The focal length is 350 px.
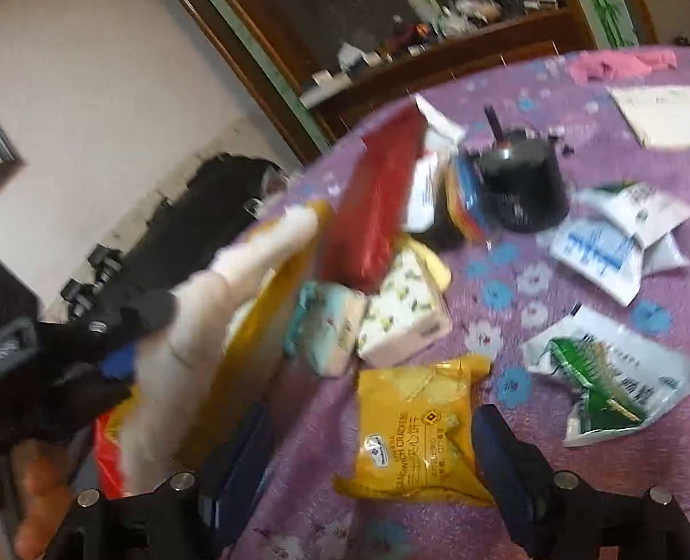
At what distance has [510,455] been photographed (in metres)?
0.08

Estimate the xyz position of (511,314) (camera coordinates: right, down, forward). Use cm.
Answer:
(9.4, 1.8, 18.3)

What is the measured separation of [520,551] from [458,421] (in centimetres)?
6.1

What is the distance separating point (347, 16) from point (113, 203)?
4.328ft

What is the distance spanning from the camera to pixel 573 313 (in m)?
0.15

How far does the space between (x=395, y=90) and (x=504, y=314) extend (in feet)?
4.38

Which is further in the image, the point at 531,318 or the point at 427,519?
the point at 531,318

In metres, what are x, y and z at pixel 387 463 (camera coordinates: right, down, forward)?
(0.017, 0.076, 0.131)

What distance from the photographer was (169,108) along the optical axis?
1.49 meters

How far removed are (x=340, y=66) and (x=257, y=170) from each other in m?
0.61

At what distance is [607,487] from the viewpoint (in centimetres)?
8.7

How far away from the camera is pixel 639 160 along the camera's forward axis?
0.20 meters

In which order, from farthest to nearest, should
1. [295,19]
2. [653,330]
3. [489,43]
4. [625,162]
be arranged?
[295,19] → [489,43] → [625,162] → [653,330]

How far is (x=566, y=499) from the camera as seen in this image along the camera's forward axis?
0.06 m

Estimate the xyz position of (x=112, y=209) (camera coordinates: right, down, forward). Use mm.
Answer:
(-1035, -340, 1290)

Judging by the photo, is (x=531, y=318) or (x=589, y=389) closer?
(x=589, y=389)

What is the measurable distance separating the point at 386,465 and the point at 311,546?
6.0 cm

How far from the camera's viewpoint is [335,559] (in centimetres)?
12.1

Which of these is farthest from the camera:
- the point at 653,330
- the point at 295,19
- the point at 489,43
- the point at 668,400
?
the point at 295,19

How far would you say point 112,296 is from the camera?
1.10m

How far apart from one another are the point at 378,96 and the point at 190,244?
38.34 inches

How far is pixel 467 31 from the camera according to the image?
954 mm

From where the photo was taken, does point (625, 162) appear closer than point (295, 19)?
Yes
